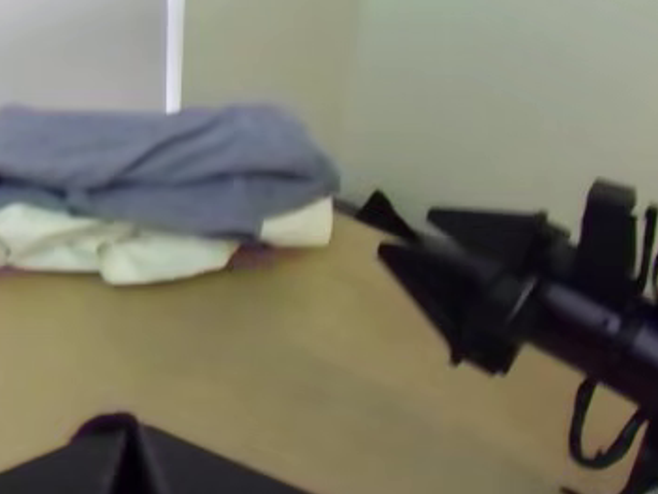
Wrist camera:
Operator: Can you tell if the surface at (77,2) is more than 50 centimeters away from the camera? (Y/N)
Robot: Y
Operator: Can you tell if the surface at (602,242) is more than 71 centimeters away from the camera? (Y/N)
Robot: N
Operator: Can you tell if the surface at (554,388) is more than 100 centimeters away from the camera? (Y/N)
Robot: N
